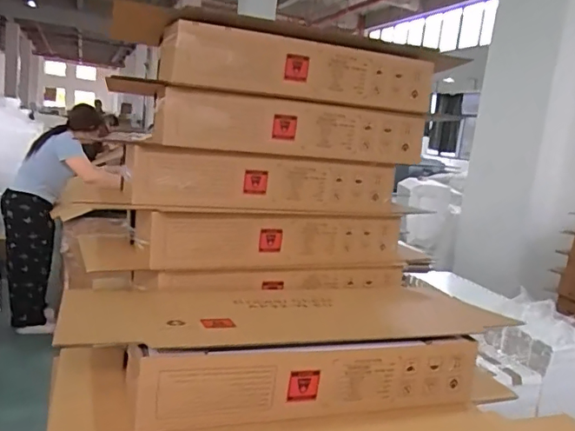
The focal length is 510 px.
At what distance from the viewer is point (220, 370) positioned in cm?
117.0

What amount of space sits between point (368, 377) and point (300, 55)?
3.360ft

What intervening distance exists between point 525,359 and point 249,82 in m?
1.771

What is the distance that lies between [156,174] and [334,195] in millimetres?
634

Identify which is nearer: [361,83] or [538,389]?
[361,83]

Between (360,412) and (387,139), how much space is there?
986 mm

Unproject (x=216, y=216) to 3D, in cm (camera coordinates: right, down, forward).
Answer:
(-23.5, 0.4, 168.0)

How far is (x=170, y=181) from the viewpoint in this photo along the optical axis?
1.695 meters

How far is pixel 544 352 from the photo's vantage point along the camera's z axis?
2340mm

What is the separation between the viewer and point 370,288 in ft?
6.337

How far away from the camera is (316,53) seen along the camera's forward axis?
1.695 m

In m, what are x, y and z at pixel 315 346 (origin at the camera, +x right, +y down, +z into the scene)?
(0.069, 0.320, 1.241)

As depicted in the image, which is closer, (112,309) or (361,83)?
(112,309)

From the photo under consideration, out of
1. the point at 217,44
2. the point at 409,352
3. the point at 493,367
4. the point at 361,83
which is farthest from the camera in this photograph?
the point at 493,367

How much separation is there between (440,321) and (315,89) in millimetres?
902

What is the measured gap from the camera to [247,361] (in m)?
1.187

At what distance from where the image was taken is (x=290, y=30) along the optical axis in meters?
1.627

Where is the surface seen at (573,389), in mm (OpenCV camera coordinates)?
(1365, 830, 2417)

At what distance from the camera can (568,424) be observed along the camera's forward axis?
1348 mm

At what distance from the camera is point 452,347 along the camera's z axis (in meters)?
1.402

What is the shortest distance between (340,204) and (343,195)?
36 millimetres

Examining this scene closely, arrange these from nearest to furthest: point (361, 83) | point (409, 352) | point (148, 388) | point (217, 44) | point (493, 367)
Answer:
point (148, 388), point (409, 352), point (217, 44), point (361, 83), point (493, 367)

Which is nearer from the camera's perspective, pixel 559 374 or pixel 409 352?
pixel 409 352
